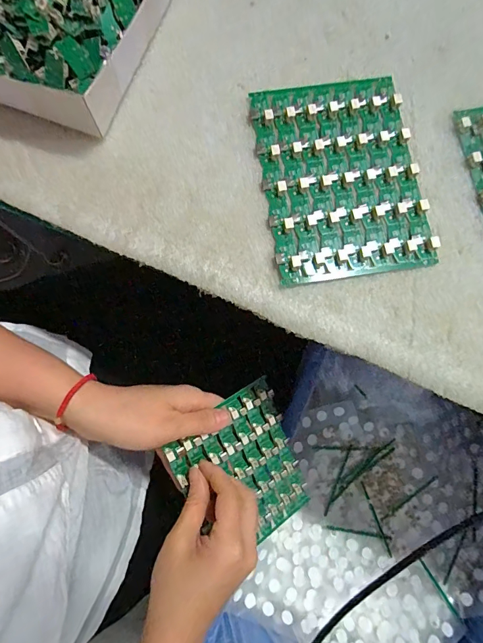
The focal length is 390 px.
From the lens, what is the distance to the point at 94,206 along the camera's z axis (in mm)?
291

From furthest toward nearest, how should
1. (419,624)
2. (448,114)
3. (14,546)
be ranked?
(419,624) → (448,114) → (14,546)

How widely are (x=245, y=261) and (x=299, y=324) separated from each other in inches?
2.40

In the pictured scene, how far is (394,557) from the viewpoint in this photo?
586 millimetres

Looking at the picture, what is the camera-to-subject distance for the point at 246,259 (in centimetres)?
28.7

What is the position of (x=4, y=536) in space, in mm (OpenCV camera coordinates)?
(-129, 117, 211)

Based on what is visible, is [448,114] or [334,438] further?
[334,438]

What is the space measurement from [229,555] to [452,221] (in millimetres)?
299

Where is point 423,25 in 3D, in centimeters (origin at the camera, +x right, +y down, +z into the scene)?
(15.2, -24.7, 32.4)

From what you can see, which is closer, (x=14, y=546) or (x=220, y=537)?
(x=14, y=546)

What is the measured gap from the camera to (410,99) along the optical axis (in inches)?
12.21

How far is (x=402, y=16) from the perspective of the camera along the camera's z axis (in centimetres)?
32.6

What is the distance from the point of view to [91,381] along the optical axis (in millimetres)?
313

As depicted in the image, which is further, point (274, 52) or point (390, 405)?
point (390, 405)

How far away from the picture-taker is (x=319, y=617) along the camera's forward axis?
0.54 m

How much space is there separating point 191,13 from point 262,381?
32.8 cm

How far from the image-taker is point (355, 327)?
0.28m

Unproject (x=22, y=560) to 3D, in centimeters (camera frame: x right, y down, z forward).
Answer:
(-12.0, 13.1, 21.3)

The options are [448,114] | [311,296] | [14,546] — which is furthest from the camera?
[448,114]

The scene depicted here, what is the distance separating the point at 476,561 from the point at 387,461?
7.45 inches

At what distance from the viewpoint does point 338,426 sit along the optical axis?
2.042ft

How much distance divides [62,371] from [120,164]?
0.17 metres

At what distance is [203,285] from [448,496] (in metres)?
0.58
